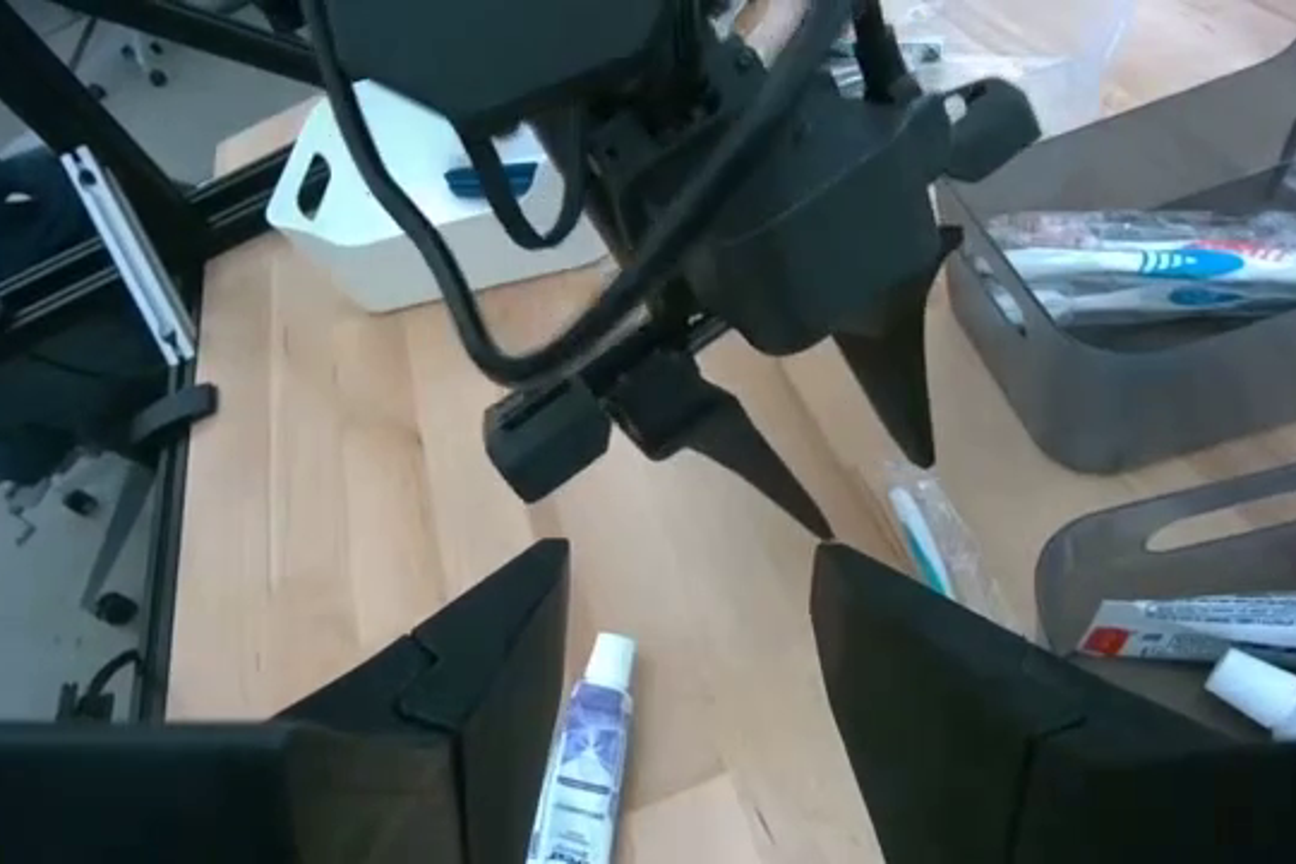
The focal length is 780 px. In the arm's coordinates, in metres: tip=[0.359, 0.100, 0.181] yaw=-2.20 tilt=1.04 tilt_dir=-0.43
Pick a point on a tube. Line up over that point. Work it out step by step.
Tube: pixel (582, 781)
Going straight down, the gripper lands at: (848, 827)
Error right in the picture: about -0.089 m
Error up in the picture: about 0.018 m
Picture right, in the arm's axes = (cos(yaw), sin(yaw)) = (cos(-2.20), sin(-2.20)) = (-0.589, -0.808)
Picture up, in the arm's axes = (-sin(yaw), cos(yaw)) = (0.808, -0.589)
Move = error right * picture right + error up * picture up = -0.089 * (-0.589, -0.808) + 0.018 * (0.808, -0.589) = (0.067, 0.061) m
Target = tip + move = (0.359, 0.100) + (0.067, 0.061) = (0.426, 0.161) m
Length of the move = sqrt(0.067^2 + 0.061^2) = 0.091 m
Lined up before the move (within 0.02 m)? 0.091 >= 0.02, so no
